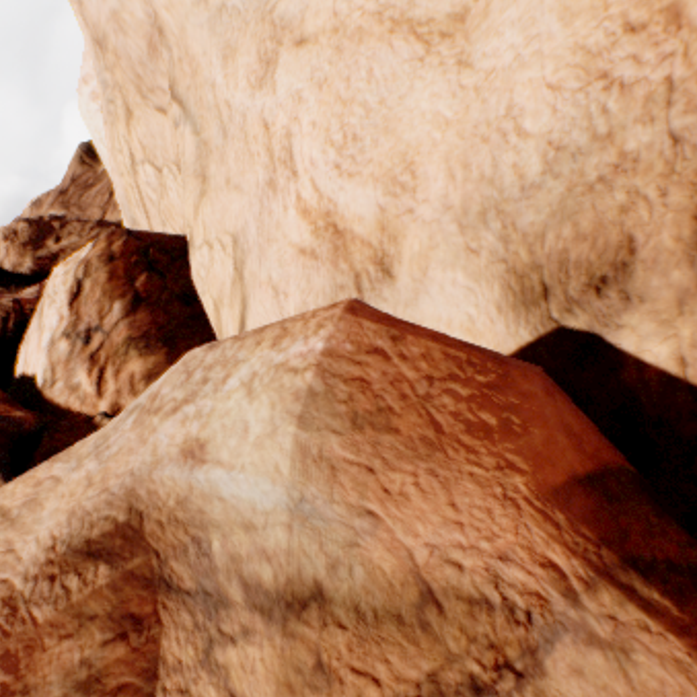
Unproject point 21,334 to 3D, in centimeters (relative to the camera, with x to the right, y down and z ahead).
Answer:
(-604, -25, 1158)

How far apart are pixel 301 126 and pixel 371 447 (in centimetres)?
392

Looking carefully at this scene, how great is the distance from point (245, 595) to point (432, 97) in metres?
4.12

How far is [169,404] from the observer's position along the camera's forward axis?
4129mm

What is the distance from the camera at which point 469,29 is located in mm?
5855

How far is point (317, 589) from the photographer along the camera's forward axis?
3.47 metres

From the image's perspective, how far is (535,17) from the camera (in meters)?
5.00

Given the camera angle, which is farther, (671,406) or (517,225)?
(517,225)

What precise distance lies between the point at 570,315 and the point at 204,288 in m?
5.08

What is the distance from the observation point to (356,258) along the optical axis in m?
5.64

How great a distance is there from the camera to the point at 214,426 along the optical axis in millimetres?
3785

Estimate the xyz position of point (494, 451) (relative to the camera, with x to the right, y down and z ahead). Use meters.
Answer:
(0.71, 0.53, 3.37)

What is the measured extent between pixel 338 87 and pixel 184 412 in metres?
3.61

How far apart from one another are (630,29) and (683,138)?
0.84 m

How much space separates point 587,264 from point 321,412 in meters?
1.95

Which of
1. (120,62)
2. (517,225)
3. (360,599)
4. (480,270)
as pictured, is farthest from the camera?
(120,62)

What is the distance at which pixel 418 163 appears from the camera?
5360 millimetres

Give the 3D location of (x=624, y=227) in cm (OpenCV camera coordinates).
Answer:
(158, -67, 428)

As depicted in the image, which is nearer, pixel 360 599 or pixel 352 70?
pixel 360 599

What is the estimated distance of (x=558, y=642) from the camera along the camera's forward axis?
3127 mm

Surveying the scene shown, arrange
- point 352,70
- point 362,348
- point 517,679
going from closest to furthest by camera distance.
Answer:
point 517,679 < point 362,348 < point 352,70

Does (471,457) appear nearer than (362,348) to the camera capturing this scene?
Yes

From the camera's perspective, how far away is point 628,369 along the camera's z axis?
4.09 m
